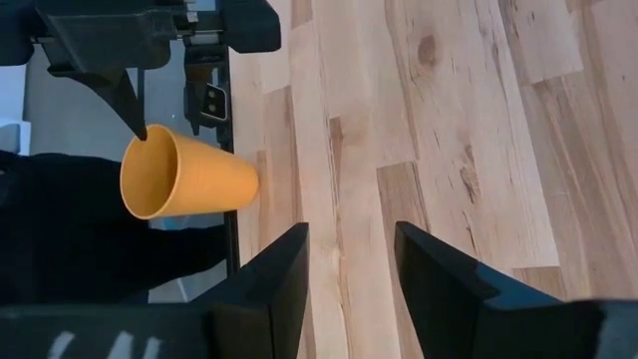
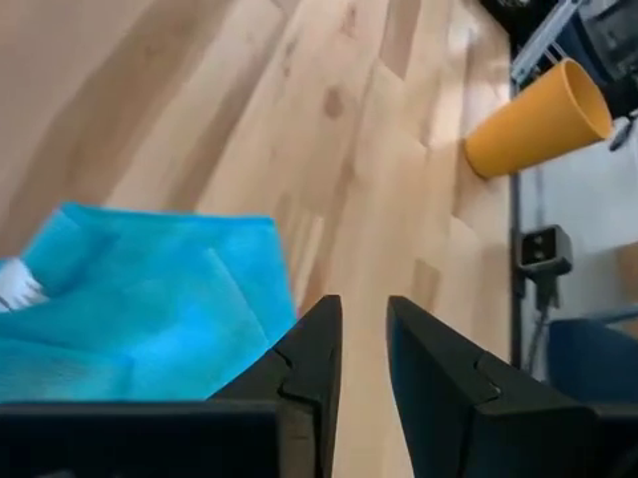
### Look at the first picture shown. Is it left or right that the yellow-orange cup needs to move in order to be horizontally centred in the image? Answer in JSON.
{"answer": "right"}

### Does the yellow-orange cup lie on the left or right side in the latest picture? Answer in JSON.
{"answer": "right"}

